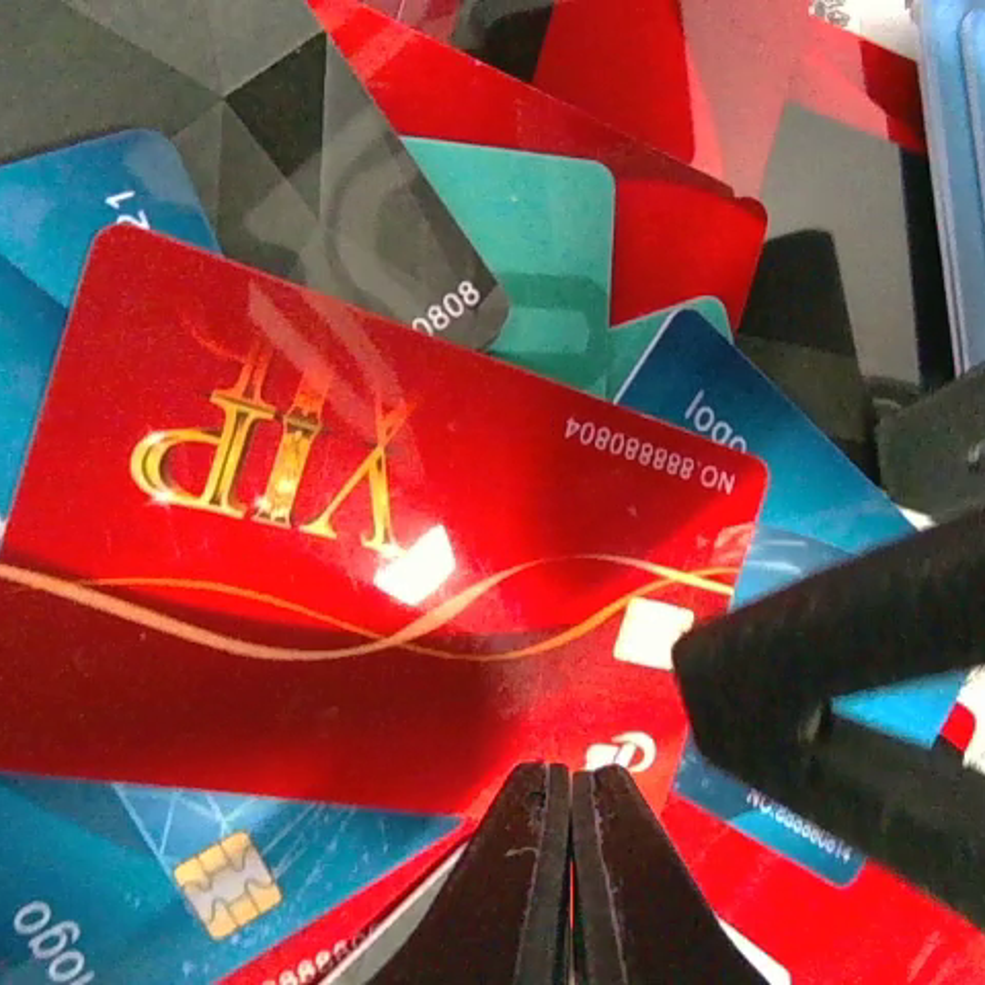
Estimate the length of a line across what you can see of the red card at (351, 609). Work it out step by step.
Physical span ≈ 5.3 cm
Edge pixels: (292, 798), (436, 342)
Apparent span = √((436 − 292)² + (798 − 342)²) = 478 px
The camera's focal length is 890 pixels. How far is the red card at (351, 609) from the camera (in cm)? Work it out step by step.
Distance = focal length × physical span ÷ apparent span = 890 × 5.3 ÷ 478 = 9.9 cm
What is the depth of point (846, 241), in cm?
13.6
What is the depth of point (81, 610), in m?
0.086
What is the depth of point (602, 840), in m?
0.074
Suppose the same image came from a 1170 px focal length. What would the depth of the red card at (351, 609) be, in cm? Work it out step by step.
Distance = focal length × physical span ÷ apparent span = 1170 × 5.3 ÷ 478 = 13.0 cm
